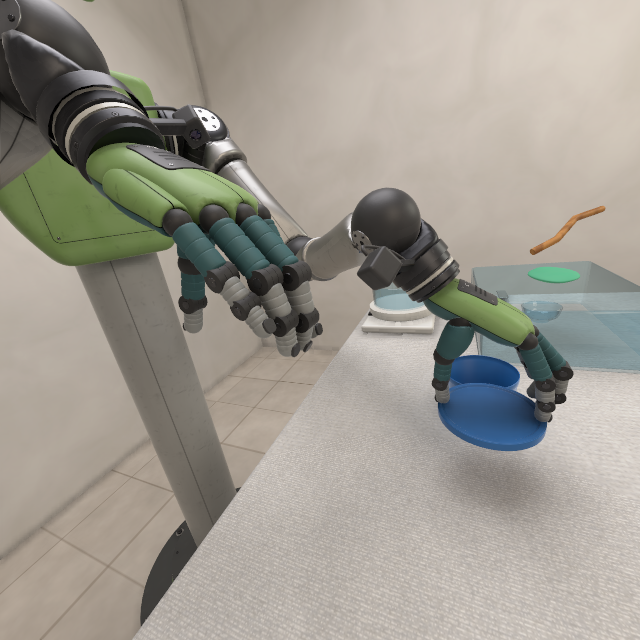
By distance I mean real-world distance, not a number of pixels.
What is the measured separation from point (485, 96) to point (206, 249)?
189.4 centimetres

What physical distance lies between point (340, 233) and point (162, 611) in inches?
16.32

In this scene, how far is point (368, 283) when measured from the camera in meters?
0.236

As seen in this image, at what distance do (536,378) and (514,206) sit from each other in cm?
167.2

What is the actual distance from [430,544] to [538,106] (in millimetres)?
1899

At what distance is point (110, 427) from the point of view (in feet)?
4.824

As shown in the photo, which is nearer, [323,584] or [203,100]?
[323,584]

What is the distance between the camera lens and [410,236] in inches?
11.51

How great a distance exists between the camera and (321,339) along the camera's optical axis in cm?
237.2

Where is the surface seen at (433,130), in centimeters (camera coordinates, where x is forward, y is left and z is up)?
(157.8, -61.3, 102.4)

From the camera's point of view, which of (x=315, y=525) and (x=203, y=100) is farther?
(x=203, y=100)

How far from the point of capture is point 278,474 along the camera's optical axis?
1.277 feet

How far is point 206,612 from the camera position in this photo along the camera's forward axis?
0.260 m

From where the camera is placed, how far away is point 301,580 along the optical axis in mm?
273

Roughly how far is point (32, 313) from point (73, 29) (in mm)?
1439

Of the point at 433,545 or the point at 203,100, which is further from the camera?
the point at 203,100

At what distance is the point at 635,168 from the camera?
52.78 inches

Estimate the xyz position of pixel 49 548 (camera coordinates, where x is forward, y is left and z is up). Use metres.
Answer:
(1.130, 1.047, -0.884)

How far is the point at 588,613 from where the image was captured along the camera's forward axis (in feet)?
0.737

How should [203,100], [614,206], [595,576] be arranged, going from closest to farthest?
[595,576]
[614,206]
[203,100]

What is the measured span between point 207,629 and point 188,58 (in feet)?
8.686

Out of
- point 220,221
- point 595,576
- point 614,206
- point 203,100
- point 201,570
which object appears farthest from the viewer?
point 203,100

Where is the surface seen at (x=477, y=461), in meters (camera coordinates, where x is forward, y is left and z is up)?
(0.364, -0.196, -0.176)
